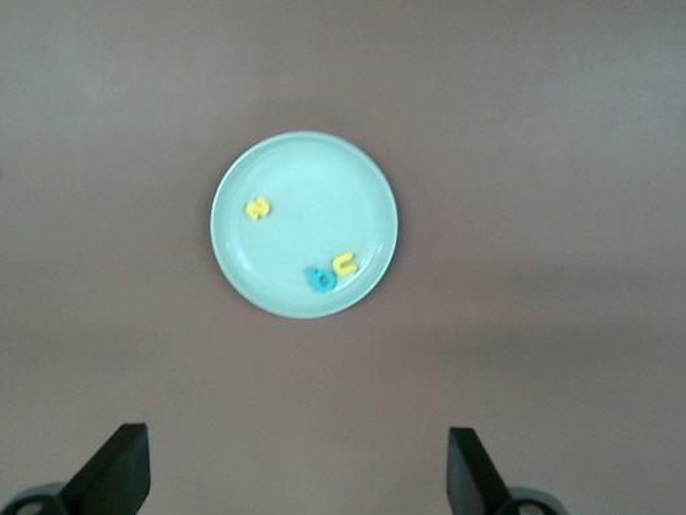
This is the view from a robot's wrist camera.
Please tell me the depth of the surface at (562, 226) as seen from the camera.
Answer: roughly 57.3 centimeters
Let me know the depth of the surface at (214, 416).
Answer: roughly 61.3 centimeters
How far is the surface at (47, 156) from the surface at (85, 321)?
Answer: roughly 19.1 centimeters
Could you estimate how far the surface at (85, 321) is from the camera?
Answer: roughly 58.6 centimeters
Now find how far the surface at (214, 416) is from the surface at (159, 146).
Answer: roughly 32.3 centimeters
distance the surface at (95, 252) and the surface at (488, 400)
Answer: roughly 49.2 centimeters
